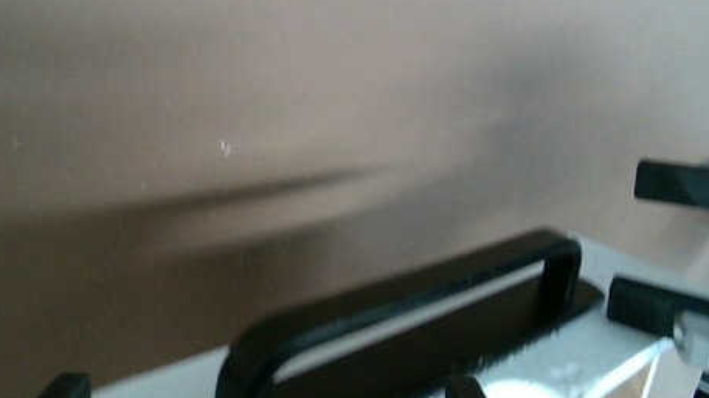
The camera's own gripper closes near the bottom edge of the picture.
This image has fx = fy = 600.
Input: Measure how far the handle at (287, 333) is from the gripper's fingertips.
Output: About 2.9 cm.
